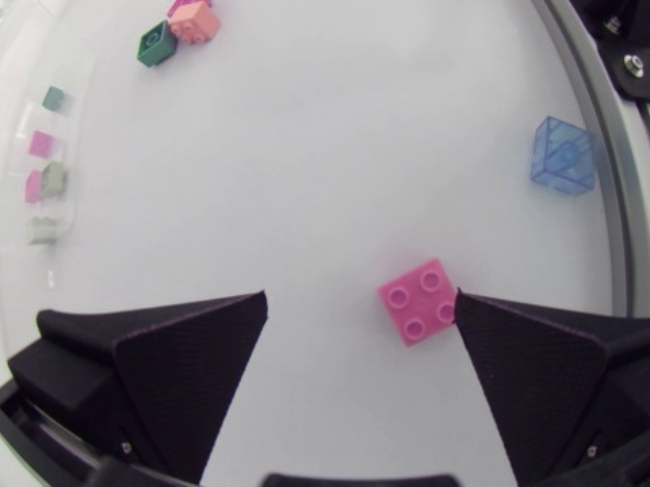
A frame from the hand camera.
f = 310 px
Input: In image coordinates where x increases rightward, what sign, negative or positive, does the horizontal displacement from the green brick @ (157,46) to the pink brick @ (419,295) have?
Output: Positive.
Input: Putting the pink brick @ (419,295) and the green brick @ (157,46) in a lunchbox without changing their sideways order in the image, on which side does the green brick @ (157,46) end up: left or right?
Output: Left.
